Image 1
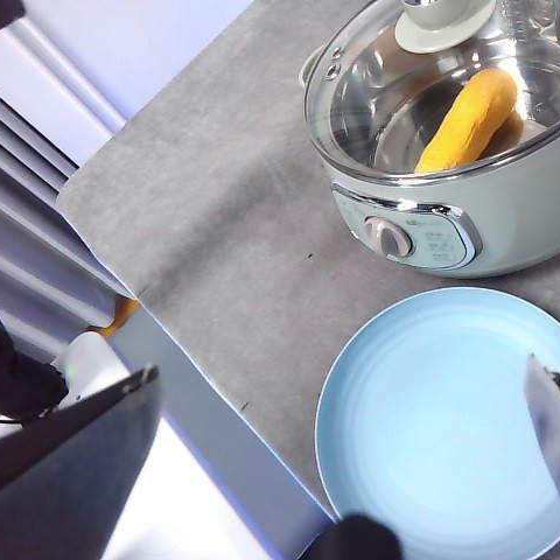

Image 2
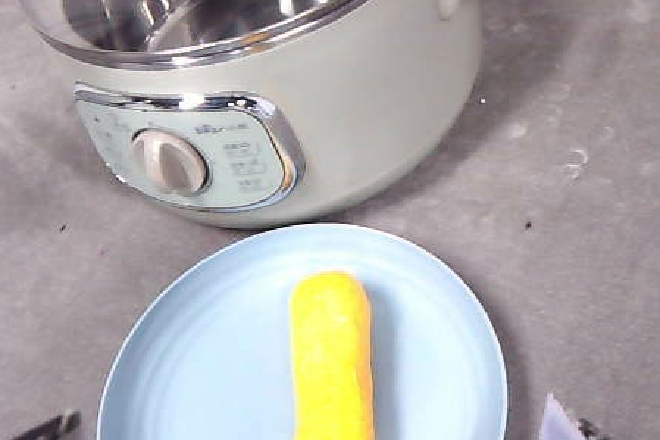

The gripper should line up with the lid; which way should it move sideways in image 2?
left
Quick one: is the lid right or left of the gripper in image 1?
right
